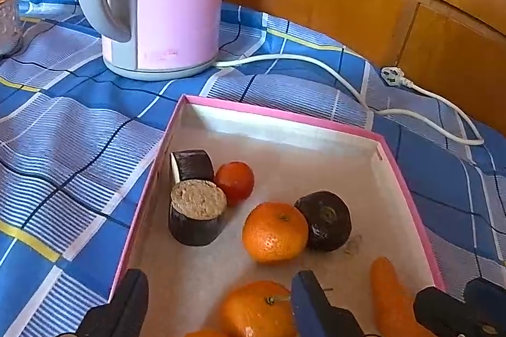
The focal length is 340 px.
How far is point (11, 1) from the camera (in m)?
0.360
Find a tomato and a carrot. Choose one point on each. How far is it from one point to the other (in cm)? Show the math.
Tomato: at (235, 178), depth ≈ 22.4 cm
Carrot: at (393, 302), depth ≈ 17.4 cm
Gap in the image plane ≈ 11.9 cm
Depth gap = 22.4 − 17.4 = 5.0 cm
Total distance = √(gap in the image plane² + depth gap²) = √(11.9² + 5.0²) = 12.9 cm
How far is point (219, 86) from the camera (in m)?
0.345
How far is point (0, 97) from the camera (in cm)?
32.0
